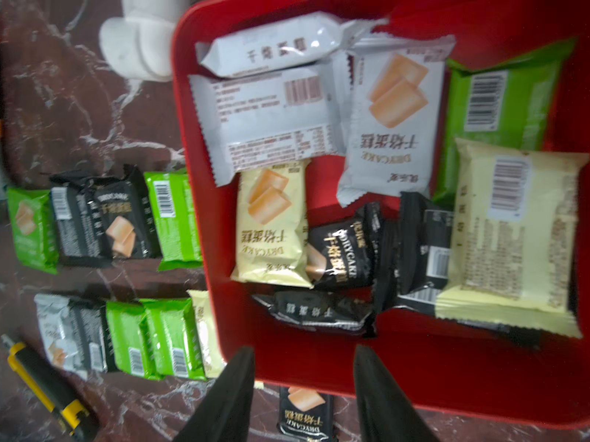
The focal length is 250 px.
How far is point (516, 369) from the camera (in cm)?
13.7
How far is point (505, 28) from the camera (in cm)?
12.6
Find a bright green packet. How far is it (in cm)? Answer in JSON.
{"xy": [30, 203], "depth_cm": 23.5}
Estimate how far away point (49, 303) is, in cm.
26.7
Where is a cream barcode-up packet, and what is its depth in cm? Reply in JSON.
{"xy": [516, 195], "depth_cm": 10.9}
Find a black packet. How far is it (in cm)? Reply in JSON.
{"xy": [307, 424], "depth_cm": 20.4}
